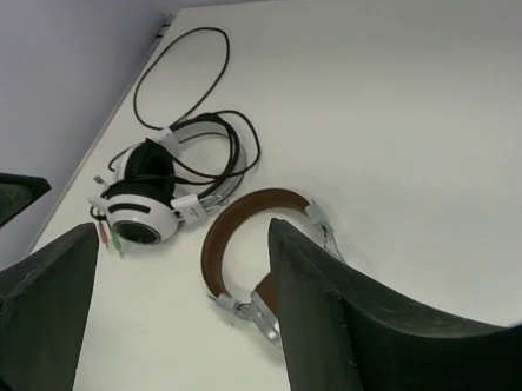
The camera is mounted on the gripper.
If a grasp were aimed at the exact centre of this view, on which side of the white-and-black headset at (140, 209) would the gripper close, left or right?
Right
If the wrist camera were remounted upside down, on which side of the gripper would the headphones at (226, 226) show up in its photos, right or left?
Left
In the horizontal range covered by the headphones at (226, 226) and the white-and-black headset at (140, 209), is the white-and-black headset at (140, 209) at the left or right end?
Left
